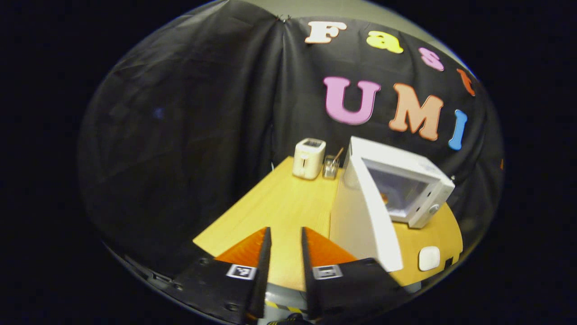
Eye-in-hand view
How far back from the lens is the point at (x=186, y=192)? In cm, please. 48.1cm.
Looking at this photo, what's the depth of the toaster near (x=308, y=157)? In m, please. 0.627m.
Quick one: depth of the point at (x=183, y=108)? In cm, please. 38.0cm.
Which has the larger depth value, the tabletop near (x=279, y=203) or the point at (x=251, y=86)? The point at (x=251, y=86).
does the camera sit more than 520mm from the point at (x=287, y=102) Yes.
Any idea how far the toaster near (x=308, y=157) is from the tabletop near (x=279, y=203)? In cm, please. 26.0cm.
